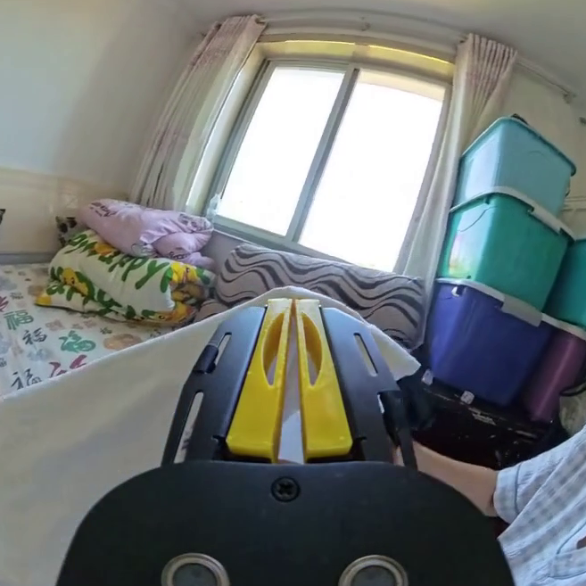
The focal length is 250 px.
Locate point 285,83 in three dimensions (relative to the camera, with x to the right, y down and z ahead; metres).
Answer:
(-0.065, -1.906, 1.809)

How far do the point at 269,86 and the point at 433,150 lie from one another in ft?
5.181

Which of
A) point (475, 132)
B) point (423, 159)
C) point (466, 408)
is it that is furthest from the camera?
point (423, 159)

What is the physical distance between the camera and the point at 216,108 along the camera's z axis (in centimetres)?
167.8

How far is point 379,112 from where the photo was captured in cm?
158.4

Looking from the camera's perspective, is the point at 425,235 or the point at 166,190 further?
the point at 166,190

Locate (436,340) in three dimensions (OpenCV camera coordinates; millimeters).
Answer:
(579, 190, 904)

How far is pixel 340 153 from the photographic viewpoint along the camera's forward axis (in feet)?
5.637

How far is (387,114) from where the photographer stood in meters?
1.564

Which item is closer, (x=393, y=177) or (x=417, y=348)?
(x=417, y=348)

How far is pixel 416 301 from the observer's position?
1.095 metres

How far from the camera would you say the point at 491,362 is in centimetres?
68.4

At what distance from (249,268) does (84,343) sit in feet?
3.105

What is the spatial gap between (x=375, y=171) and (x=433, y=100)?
817 mm

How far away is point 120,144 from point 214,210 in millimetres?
1231

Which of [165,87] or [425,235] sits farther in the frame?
[165,87]

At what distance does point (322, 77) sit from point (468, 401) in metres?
2.494

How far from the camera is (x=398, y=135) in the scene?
1.554 metres

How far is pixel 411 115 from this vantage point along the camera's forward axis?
149.8 cm

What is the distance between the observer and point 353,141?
1676mm

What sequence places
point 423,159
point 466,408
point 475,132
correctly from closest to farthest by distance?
1. point 466,408
2. point 475,132
3. point 423,159

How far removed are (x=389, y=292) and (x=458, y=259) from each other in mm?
356

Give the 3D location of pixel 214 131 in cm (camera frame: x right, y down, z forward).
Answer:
(-66.0, -135.6, 179.2)
